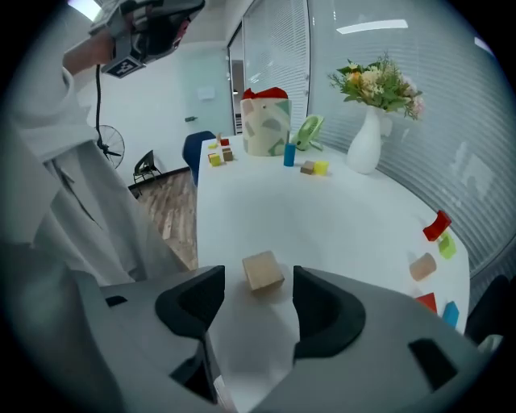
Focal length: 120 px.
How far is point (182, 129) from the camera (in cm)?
184.5
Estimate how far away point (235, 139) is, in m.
0.644
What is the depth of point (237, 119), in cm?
215.1
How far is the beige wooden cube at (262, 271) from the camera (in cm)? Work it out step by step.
Physical span ~ 3.2 cm
Endpoints: (257, 254), (268, 289)
Span in the image = sqrt((268 - 257)**2 + (289 - 254)**2) = 37 px
Distance = focal length * physical span / span in the image = 120 * 3.2 / 37 = 10.4 cm
